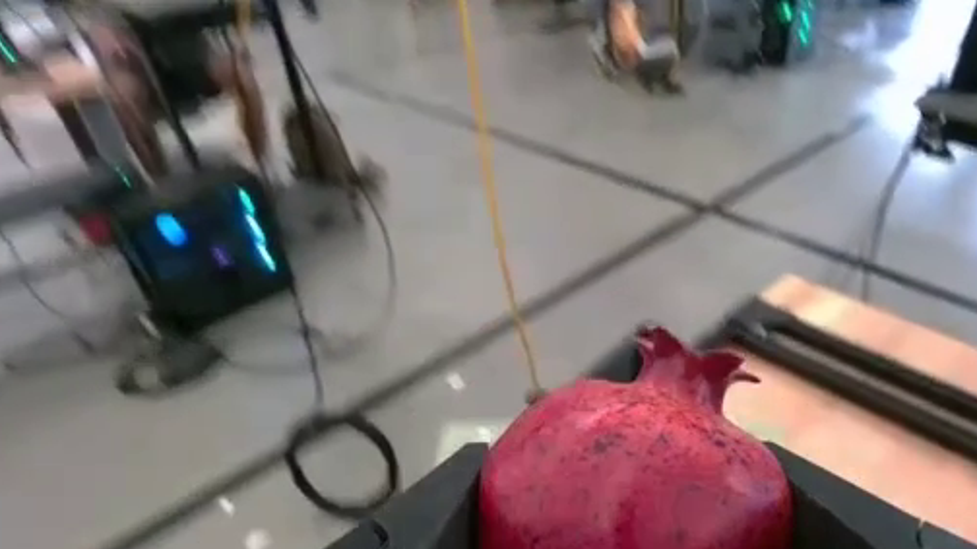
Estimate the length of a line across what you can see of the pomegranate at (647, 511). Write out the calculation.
Physical size: about 4.3 cm
Endpoints: (477, 511), (791, 511)
Size in pixels = 791 - 477 = 314 px
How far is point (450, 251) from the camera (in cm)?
269.8
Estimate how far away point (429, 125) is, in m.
3.96
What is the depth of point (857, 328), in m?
0.75
